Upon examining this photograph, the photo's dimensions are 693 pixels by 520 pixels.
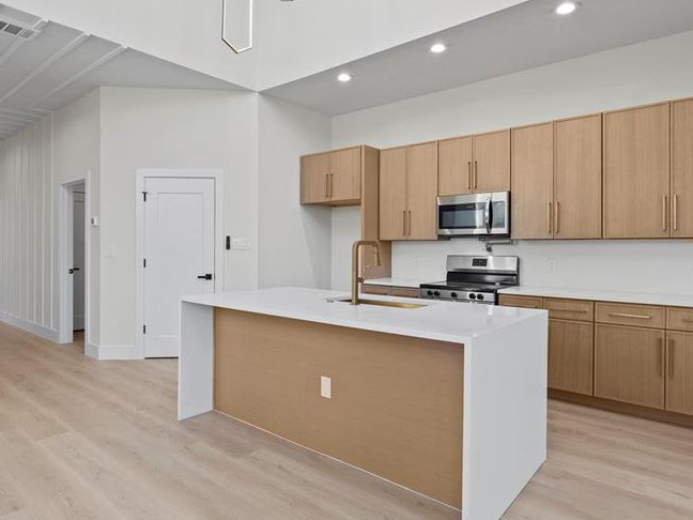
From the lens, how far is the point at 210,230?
202 inches

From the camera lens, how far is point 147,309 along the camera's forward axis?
16.6ft

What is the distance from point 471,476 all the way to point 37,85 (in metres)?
5.50

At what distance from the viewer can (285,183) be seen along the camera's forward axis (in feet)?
17.7

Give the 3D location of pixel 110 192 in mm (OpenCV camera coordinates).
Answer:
(-2483, -721, 4985)

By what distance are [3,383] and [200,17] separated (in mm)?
3739

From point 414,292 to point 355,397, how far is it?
6.88 ft

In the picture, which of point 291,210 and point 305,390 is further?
point 291,210

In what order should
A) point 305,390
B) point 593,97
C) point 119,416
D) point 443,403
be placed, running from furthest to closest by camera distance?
1. point 593,97
2. point 119,416
3. point 305,390
4. point 443,403

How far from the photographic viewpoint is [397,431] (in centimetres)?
237

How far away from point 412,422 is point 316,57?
138 inches

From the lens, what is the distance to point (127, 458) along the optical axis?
268cm

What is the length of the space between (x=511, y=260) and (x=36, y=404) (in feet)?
13.3

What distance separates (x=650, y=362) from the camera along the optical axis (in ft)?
10.5

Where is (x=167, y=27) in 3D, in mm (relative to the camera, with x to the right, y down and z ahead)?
(-1633, -2126, 4268)

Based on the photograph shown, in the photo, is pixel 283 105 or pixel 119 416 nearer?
pixel 119 416

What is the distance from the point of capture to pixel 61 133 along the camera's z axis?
18.8 ft

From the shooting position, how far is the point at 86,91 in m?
5.11

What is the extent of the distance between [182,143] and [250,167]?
78 cm

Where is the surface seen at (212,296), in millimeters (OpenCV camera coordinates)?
(-914, 249, 3241)

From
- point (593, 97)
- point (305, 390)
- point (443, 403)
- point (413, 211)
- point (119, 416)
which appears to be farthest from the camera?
point (413, 211)

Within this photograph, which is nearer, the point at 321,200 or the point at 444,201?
the point at 444,201

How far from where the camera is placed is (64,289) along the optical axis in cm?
570
